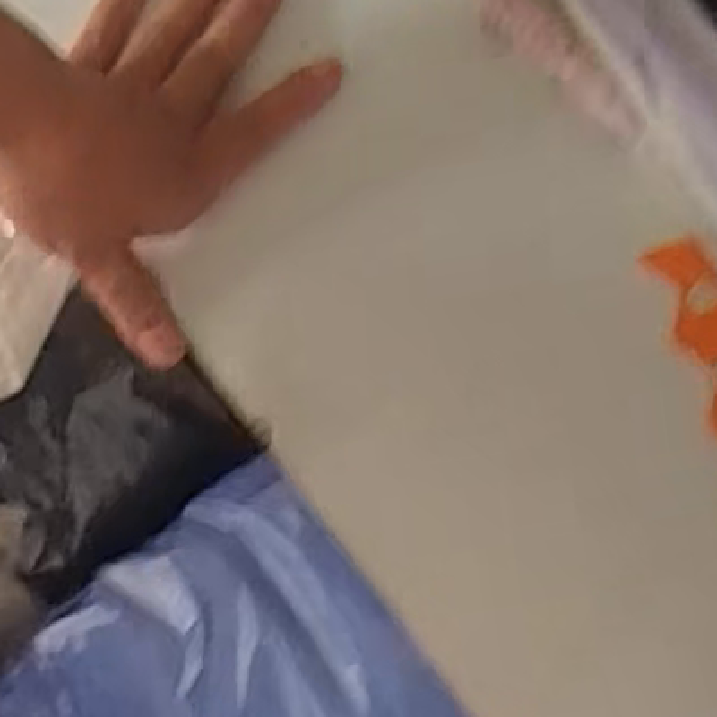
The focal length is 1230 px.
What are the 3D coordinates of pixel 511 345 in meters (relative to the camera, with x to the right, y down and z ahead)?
(0.056, -0.005, 0.448)

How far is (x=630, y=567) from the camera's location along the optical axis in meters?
0.42

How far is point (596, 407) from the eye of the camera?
0.44 metres

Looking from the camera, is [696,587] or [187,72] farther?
[187,72]

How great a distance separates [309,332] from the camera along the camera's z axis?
1.489 feet

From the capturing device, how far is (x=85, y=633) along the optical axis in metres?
0.45

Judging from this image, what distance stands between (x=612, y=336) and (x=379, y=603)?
0.13 m

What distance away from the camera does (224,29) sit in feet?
1.51

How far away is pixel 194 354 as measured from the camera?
44.8 cm

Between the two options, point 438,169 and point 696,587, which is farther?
point 438,169

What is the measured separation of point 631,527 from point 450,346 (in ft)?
0.30

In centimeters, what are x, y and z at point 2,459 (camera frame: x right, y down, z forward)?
(-14.0, 4.0, 47.9)

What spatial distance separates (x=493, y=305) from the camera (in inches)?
17.70

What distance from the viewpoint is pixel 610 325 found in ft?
1.44

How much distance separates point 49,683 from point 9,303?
143 mm

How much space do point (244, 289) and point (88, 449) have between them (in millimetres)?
92

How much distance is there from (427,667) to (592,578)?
0.07 m

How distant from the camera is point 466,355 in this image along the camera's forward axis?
45.1 cm

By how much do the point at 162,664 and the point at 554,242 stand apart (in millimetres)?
210

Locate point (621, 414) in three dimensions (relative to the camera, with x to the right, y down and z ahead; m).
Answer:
(0.093, 0.020, 0.436)
